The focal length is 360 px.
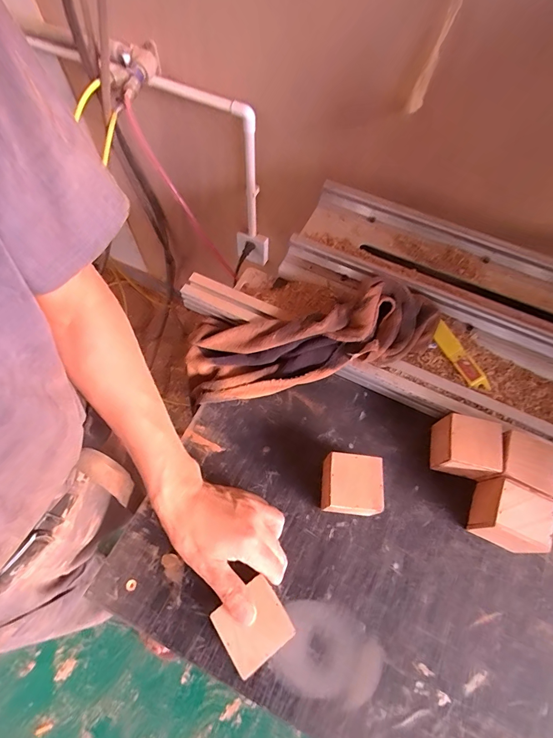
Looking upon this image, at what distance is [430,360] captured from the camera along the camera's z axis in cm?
50.8

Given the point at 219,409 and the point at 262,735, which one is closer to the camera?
the point at 219,409

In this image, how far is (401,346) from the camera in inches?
19.05

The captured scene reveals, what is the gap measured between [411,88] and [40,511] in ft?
2.444

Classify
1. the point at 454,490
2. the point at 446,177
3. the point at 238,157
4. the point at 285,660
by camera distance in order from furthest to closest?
the point at 238,157
the point at 446,177
the point at 454,490
the point at 285,660

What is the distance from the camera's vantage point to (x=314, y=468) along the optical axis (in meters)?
0.465

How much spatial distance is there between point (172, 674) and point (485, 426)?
1.119m

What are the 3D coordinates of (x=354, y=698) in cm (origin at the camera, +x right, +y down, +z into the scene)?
(8.1, 33.8, 37.0)

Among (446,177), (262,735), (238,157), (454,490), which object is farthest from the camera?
(262,735)

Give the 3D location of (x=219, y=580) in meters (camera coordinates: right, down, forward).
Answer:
(-0.054, 0.200, 0.342)

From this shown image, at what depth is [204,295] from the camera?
52.6cm

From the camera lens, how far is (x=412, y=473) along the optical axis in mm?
472

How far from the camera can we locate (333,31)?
0.448 meters

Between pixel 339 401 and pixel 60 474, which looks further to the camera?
pixel 339 401

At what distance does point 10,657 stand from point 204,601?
106.9 cm

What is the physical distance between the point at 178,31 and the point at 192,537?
32.07 inches

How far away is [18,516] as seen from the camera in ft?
0.917

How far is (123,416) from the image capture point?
1.162 ft

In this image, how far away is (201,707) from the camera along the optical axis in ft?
3.215

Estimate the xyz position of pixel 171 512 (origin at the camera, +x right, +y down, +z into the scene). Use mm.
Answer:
(-101, 138, 348)

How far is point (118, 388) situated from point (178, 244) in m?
0.898

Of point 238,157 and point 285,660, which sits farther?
point 238,157

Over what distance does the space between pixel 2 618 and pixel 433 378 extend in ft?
1.844
